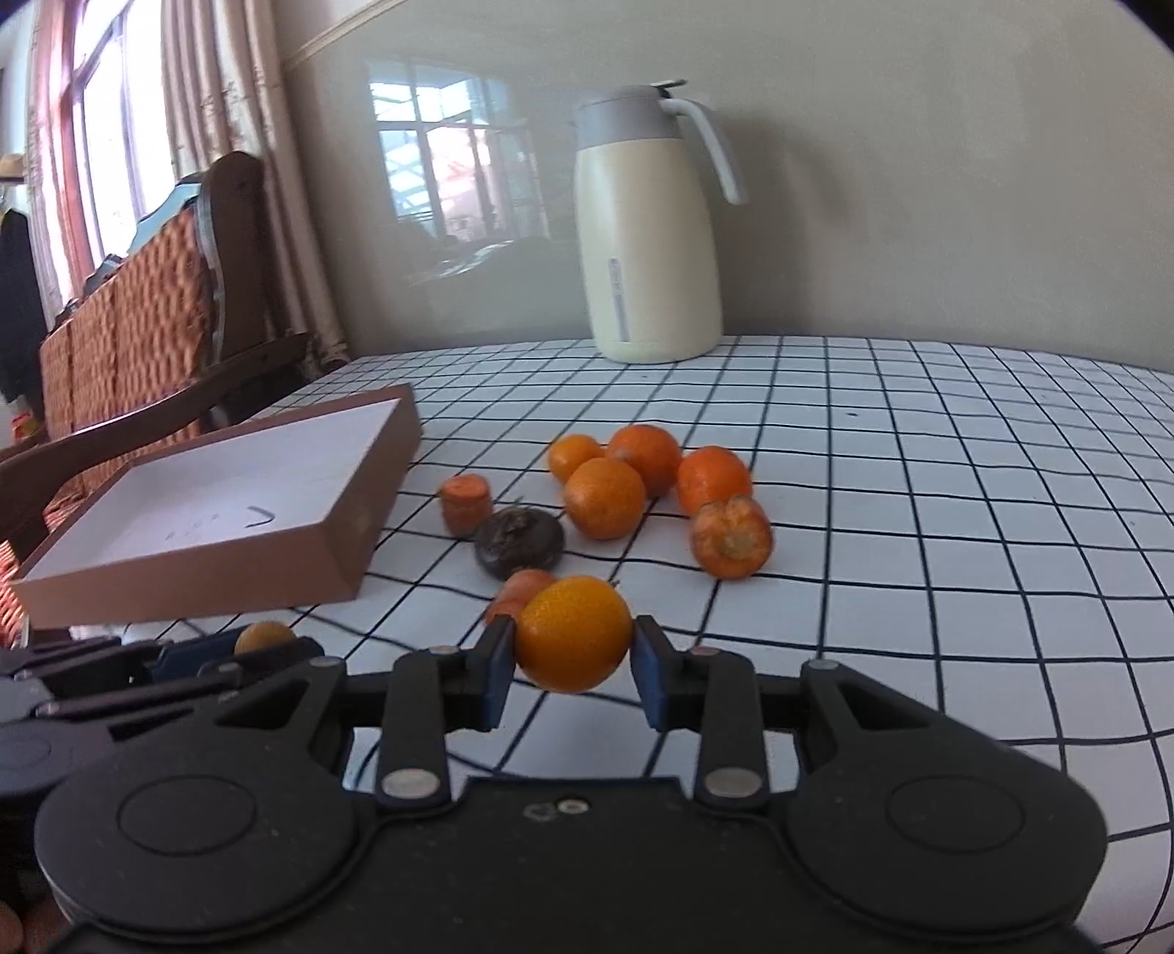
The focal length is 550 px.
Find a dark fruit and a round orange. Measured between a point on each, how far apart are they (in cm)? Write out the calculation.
Dark fruit: at (519, 538), depth: about 24.4 cm
Round orange: at (605, 492), depth: about 25.5 cm
Difference in the image plane: about 4.4 cm
Depth difference = 25.5 - 24.4 = 1.1 cm
Straight-line distance = sqrt(difference in the image plane^2 + depth difference^2) = sqrt(4.4^2 + 1.1^2) = 4.5 cm
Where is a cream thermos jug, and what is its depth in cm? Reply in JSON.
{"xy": [646, 233], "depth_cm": 44.5}
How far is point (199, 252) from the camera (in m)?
0.625
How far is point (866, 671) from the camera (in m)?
0.170
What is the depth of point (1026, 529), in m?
0.209
